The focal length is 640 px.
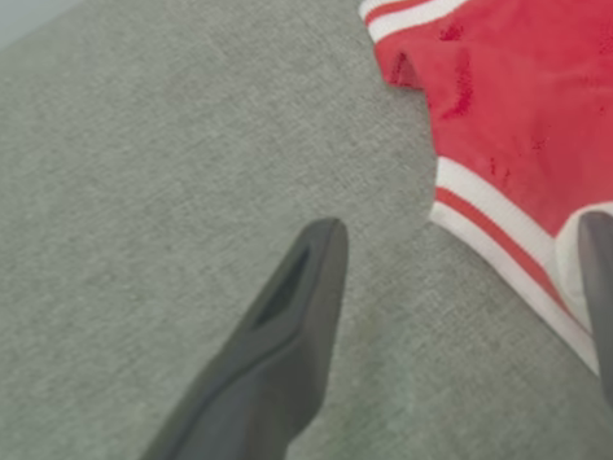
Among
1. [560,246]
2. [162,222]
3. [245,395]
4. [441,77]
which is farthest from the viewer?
[162,222]

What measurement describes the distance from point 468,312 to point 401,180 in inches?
1.65

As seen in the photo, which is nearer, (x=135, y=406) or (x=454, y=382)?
(x=454, y=382)

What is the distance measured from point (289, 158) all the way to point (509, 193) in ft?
0.222

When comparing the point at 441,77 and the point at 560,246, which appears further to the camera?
the point at 441,77

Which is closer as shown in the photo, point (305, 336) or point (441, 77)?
point (305, 336)

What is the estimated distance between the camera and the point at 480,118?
5.95 inches

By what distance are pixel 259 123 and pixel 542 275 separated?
0.100m

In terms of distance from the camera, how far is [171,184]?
19.7cm

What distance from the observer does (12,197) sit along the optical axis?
0.224m

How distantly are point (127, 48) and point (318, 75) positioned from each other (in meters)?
0.086

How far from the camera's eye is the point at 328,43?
20.5 cm

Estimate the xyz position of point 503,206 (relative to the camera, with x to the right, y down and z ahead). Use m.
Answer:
(0.043, -0.005, 0.138)

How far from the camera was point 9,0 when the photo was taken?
1.393 feet

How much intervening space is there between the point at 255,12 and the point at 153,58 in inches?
1.52

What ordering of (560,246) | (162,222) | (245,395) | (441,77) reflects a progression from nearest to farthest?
(245,395) < (560,246) < (441,77) < (162,222)

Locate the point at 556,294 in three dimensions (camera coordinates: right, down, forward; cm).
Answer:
(5.1, 1.4, 12.7)

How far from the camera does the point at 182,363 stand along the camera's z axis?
0.534ft

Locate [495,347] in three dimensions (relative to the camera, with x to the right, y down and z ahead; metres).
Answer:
(0.039, 0.025, 0.132)

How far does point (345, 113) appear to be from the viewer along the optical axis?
18.4 centimetres

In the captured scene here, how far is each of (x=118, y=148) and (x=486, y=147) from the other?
120mm

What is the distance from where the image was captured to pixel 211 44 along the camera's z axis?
0.230m

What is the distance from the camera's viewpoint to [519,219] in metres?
0.136
